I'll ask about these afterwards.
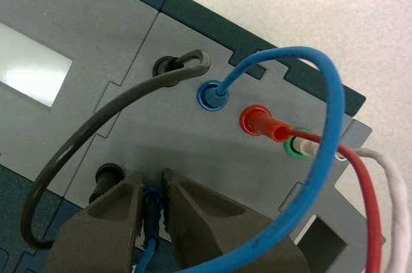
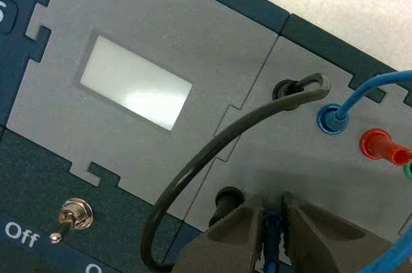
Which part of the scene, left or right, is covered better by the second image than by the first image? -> left
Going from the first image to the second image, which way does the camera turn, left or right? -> left
